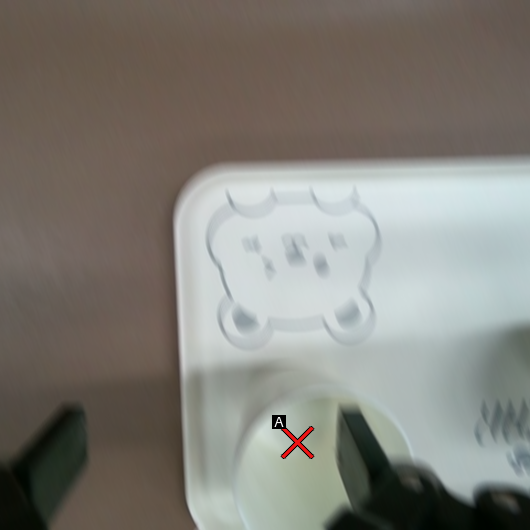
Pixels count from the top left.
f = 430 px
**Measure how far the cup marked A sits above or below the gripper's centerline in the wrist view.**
5.0 cm down

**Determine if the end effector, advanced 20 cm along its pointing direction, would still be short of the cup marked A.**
no

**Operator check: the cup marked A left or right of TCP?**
right

